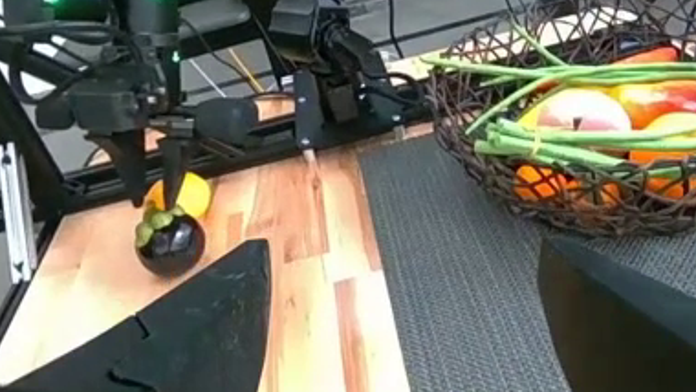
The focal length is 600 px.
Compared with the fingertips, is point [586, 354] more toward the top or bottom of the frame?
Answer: bottom
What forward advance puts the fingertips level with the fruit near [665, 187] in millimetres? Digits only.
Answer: 281
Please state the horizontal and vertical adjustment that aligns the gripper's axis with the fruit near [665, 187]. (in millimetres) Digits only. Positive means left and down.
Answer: [-202, 106]
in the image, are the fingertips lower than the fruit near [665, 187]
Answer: yes
